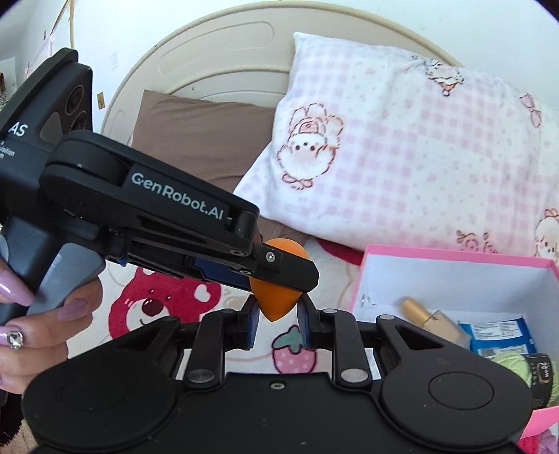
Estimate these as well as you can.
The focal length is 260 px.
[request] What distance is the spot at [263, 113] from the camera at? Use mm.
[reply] about 525 millimetres
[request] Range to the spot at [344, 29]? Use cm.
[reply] about 40.5 centimetres
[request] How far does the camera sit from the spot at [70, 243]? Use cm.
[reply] about 9.0 centimetres
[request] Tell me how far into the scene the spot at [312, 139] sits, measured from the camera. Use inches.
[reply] about 15.3 inches
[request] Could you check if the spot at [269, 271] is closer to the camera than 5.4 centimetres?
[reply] no
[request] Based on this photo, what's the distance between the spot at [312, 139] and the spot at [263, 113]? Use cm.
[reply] about 20.2 centimetres
